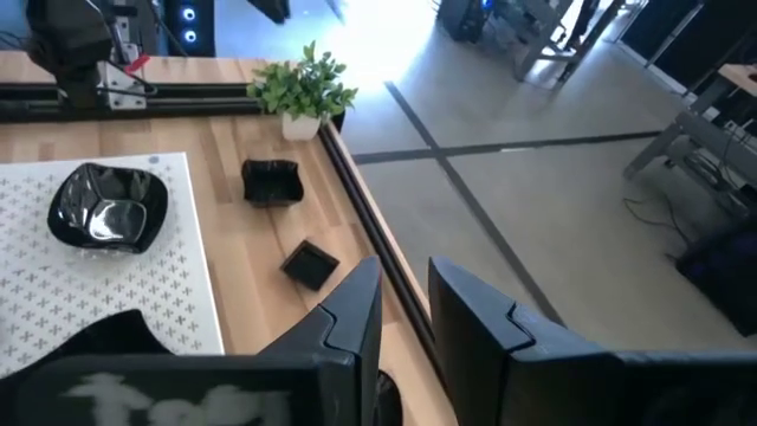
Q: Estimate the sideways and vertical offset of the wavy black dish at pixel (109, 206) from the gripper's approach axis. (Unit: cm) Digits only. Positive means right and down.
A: [-24.4, 5.8]
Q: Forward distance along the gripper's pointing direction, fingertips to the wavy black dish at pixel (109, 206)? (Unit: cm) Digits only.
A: 21.6
